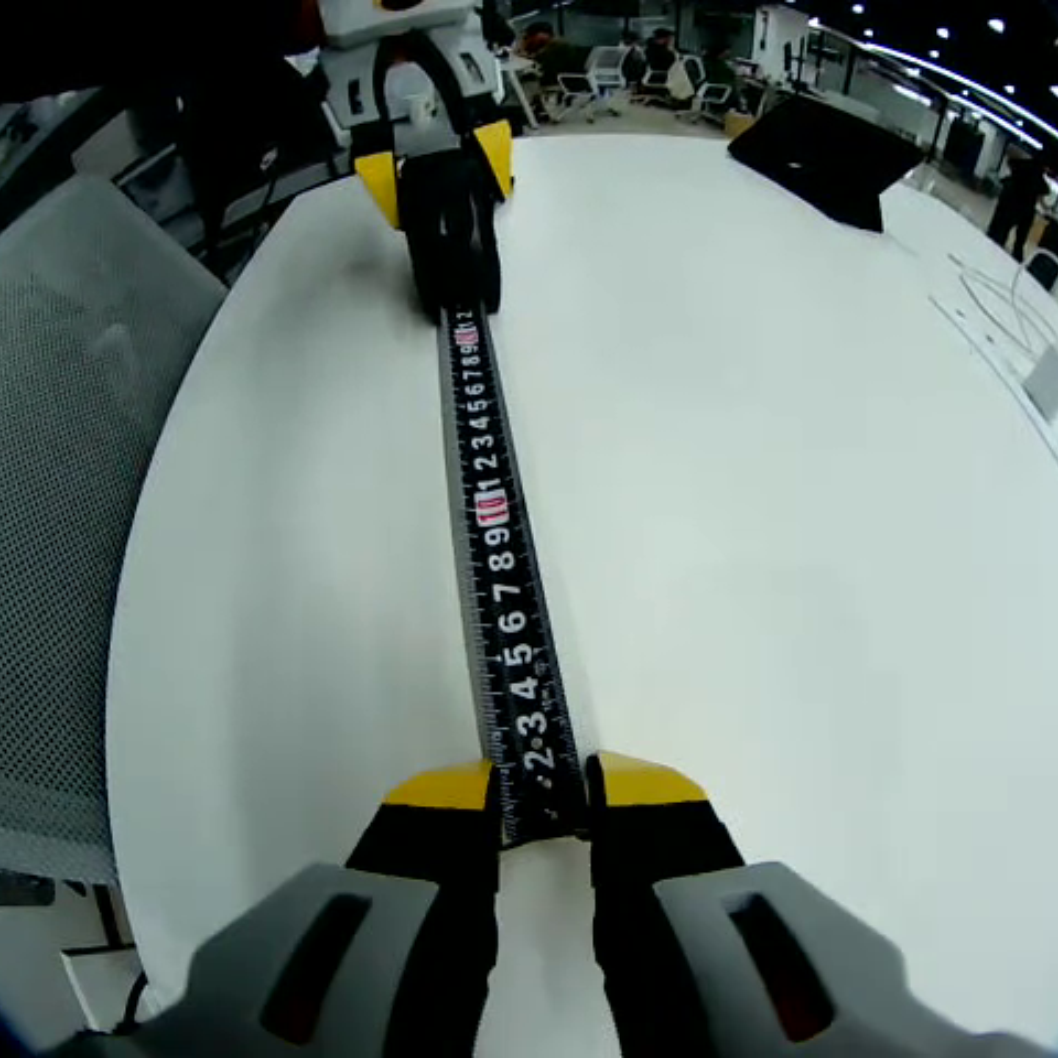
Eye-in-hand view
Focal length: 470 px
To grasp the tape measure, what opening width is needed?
2.6cm
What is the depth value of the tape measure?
12.6cm
